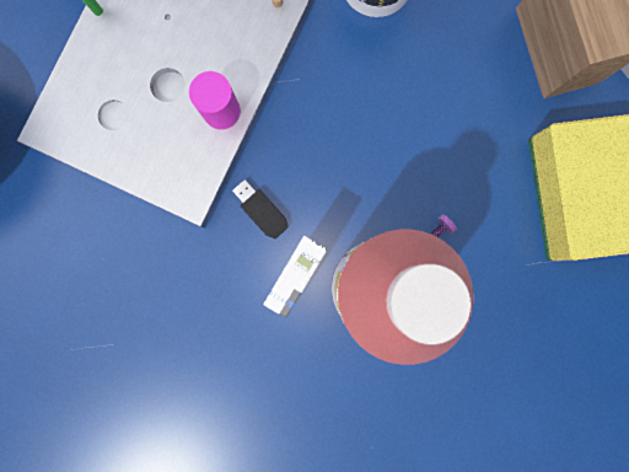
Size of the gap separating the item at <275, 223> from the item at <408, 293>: 4 cm
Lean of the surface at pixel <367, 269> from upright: 30 degrees
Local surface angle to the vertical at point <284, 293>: 90 degrees
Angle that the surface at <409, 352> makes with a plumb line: 30 degrees
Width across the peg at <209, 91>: 3 cm
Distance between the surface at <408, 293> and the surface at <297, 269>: 11 cm
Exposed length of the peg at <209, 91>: 4 cm
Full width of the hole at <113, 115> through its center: 2 cm
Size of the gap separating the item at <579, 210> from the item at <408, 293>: 9 cm
